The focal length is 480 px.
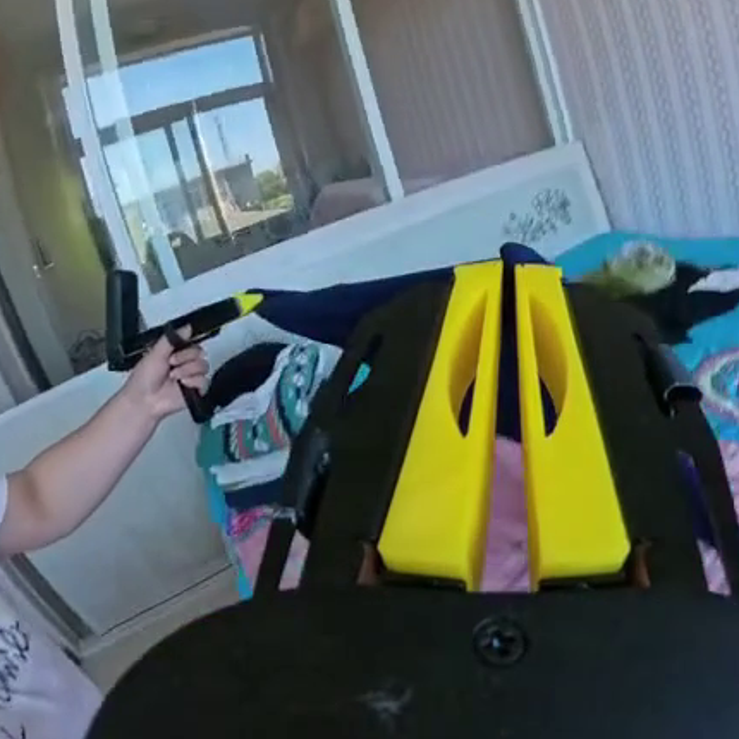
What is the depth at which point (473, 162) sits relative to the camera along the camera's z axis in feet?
6.43

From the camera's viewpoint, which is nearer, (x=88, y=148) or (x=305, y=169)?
(x=88, y=148)

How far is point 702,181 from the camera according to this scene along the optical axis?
1534 mm

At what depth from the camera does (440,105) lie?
1.85m

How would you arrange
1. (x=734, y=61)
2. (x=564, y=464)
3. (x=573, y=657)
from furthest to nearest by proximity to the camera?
(x=734, y=61) → (x=564, y=464) → (x=573, y=657)

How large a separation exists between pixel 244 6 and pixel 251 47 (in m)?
0.16

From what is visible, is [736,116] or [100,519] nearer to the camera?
[736,116]

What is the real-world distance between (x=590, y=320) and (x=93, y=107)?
70.00 inches

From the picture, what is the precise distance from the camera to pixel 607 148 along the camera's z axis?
1.85 metres

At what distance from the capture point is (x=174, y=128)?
1.51 meters

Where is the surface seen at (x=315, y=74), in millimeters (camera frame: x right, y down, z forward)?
(-260, -1085, 1625)

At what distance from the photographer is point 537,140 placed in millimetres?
2019

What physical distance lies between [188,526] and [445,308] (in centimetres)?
204.9

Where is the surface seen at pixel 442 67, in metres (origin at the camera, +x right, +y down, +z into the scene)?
(0.261, -1.288, 1.798)

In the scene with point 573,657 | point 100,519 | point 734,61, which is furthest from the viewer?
point 100,519

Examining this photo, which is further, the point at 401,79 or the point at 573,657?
the point at 401,79

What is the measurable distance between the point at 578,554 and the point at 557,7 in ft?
7.83

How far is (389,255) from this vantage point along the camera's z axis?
5.637 feet

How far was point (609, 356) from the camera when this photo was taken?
0.08m

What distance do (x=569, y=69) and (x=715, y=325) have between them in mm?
1445

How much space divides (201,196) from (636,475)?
177.7cm

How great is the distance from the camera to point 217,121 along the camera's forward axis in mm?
1565

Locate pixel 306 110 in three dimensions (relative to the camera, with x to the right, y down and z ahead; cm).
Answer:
(-27.9, -94.6, 166.5)
